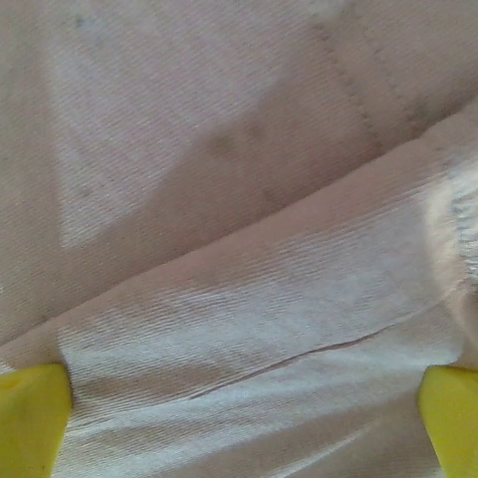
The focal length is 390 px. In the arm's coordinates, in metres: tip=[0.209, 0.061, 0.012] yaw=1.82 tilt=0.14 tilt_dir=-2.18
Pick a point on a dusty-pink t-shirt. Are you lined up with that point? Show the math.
Dusty-pink t-shirt: pixel (223, 149)
Going straight down, the gripper lands at: (247, 382)
Error right in the image ~ -0.005 m
Error up in the image ~ 0.055 m
Image right, in the arm's axes = (cos(yaw), sin(yaw)) = (cos(1.82), sin(1.82)) = (-0.247, 0.969)
Image up, in the arm's axes = (-sin(yaw), cos(yaw)) = (-0.969, -0.247)
Move = error right * image right + error up * image up = -0.005 * (-0.247, 0.969) + 0.055 * (-0.969, -0.247) = (-0.052, -0.018) m
New position = tip + move = (0.209, 0.061) + (-0.052, -0.018) = (0.157, 0.043) m
Distance to move = sqrt((-0.052)**2 + (-0.018)**2) = 0.055 m
Lined up (within 0.02 m)? 0.055 >= 0.02, so no
